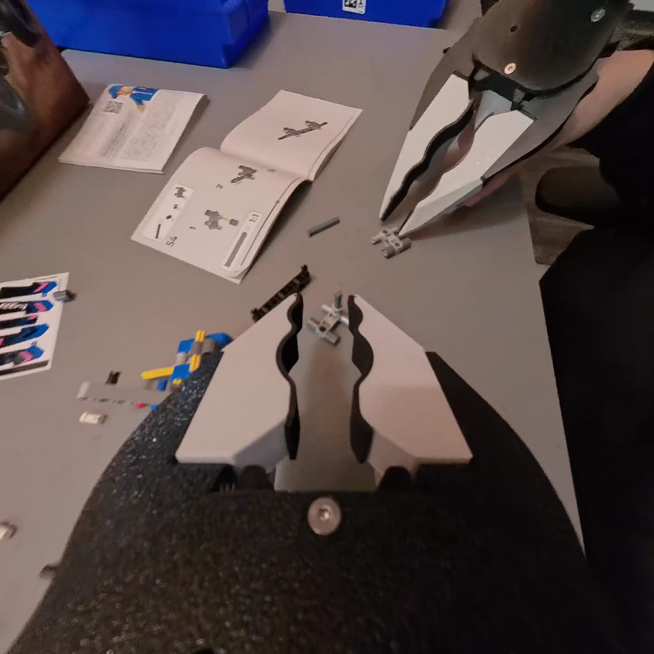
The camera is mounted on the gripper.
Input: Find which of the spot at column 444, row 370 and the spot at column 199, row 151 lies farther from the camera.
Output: spot at column 199, row 151
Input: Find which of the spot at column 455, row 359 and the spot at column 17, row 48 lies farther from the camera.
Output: spot at column 17, row 48
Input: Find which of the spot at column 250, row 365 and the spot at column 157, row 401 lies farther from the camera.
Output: spot at column 157, row 401
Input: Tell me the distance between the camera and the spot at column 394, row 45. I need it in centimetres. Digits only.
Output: 39.5
